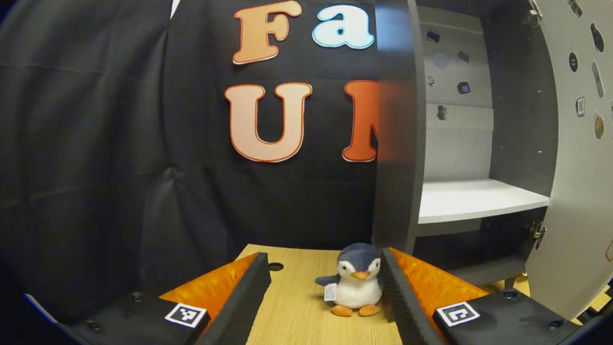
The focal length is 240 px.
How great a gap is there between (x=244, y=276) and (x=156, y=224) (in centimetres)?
86.1

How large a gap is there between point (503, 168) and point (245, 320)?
742 millimetres

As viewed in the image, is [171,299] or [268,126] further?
[268,126]

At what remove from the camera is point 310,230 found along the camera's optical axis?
35.58 inches

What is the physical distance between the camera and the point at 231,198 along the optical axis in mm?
930

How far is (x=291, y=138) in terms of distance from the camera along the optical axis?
834 mm

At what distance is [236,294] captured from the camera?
0.337ft

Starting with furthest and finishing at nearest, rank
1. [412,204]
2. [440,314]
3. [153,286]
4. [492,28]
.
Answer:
1. [153,286]
2. [492,28]
3. [412,204]
4. [440,314]

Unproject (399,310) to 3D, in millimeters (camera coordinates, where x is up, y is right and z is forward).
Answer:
(-80, 44, 94)

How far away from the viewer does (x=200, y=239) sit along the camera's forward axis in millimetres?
939

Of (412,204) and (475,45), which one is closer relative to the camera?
(412,204)

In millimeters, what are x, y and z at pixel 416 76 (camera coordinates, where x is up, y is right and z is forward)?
(164, 168, 312)

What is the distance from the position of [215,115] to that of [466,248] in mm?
1004

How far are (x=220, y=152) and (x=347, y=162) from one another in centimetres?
49.6

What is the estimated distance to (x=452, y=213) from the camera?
1.156ft

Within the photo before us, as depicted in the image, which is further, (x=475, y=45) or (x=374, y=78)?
(x=374, y=78)

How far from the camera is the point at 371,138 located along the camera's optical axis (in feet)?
2.58

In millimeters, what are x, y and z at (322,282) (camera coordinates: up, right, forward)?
(-308, 34, 531)

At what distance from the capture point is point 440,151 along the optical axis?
1.991 feet

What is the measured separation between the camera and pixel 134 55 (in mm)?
635

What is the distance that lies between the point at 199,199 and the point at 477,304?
3.287ft

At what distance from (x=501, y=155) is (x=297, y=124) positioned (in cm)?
68.9

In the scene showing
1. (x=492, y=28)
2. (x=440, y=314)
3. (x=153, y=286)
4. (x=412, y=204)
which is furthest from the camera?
(x=153, y=286)
